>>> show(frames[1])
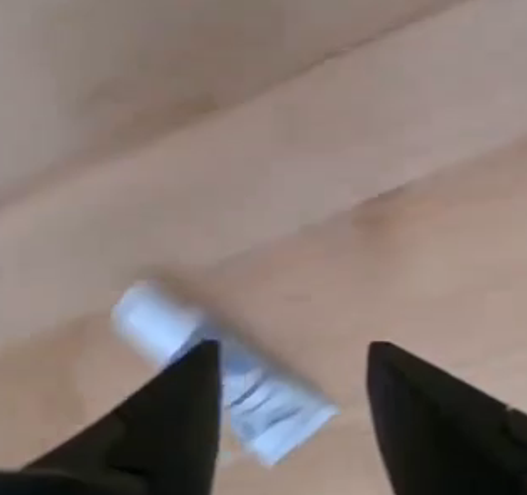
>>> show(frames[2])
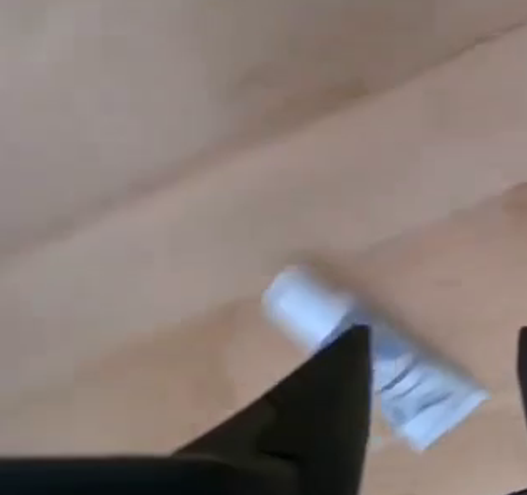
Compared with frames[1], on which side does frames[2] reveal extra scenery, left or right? left
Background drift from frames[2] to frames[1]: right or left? left
